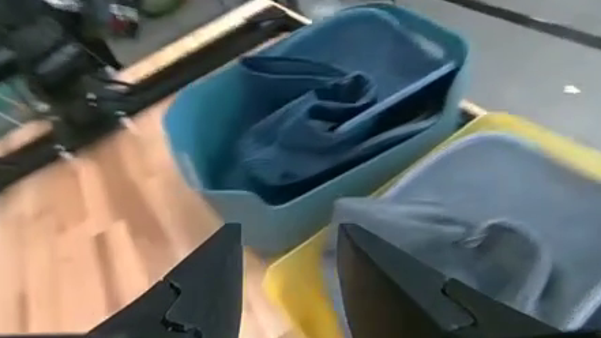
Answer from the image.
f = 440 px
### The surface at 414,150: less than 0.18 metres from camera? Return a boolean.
False

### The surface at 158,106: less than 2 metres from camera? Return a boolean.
True

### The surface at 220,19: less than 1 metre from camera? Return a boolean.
True

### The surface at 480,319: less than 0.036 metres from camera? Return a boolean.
False

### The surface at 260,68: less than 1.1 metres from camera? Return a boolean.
True

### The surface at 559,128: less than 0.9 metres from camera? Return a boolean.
False

